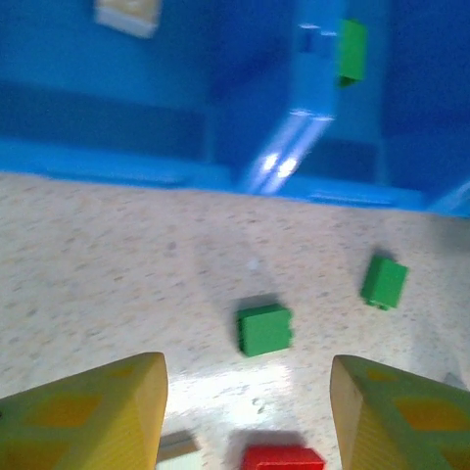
[request] In the real world, how wide is the green lego @ column 385, row 279? Use a full sentence.
[reply] The breadth of the green lego @ column 385, row 279 is about 1.3 inches.
[request] Distance from the green lego @ column 385, row 279 to the green brick @ column 352, row 46? Use a full sentence.
[reply] The segment joining the green brick @ column 352, row 46 and the green lego @ column 385, row 279 has a length of 7.3 inches.
[request] Work out how far the green brick @ column 352, row 46 is from the camera's viewpoint. Use a full sentence.
[reply] The green brick @ column 352, row 46 appears at a camera distance of 10.5 inches.
[request] What's the distance from my viewpoint to the green lego @ column 385, row 279? Use a full sentence.
[reply] Judging by eye, the green lego @ column 385, row 279 is 12.8 inches from the camera.
